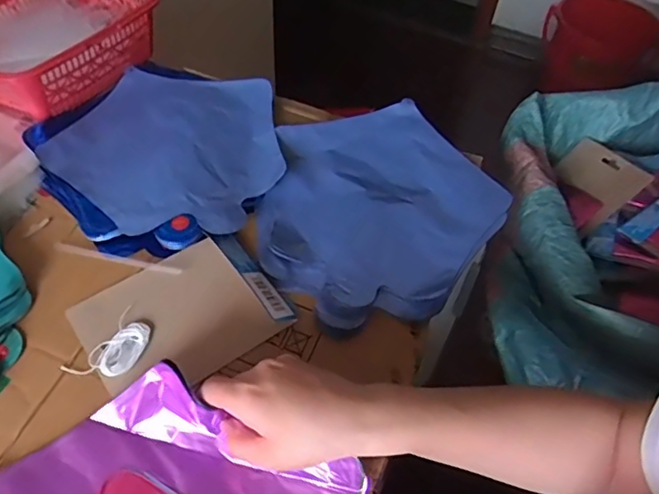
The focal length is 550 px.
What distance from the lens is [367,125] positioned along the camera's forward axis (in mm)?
618

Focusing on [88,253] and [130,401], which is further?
[88,253]

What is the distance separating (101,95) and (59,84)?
0.190 feet

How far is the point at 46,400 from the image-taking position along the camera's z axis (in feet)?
1.340

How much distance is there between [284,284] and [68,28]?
0.413m

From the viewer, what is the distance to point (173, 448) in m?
0.391

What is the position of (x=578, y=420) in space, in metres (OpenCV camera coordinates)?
(0.171, 0.120, 0.379)

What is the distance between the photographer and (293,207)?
517 millimetres

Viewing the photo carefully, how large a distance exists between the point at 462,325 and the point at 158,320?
20.93 inches

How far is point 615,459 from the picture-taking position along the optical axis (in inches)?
15.24

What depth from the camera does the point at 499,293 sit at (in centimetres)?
74.9

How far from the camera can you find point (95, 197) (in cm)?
51.0

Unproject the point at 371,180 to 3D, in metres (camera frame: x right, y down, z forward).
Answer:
(0.043, -0.068, 0.561)

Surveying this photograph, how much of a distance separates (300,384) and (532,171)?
43.5 cm

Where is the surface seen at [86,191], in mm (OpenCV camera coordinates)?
(-227, -52, 514)

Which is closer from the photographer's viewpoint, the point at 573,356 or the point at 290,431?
the point at 290,431

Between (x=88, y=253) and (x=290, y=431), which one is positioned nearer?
(x=290, y=431)

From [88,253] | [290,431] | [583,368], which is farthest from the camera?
[583,368]

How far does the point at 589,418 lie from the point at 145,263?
366mm

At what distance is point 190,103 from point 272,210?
177mm

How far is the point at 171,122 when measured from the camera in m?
0.580

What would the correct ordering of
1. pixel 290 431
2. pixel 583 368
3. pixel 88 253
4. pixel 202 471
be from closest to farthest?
pixel 290 431 → pixel 202 471 → pixel 88 253 → pixel 583 368

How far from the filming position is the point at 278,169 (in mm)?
533
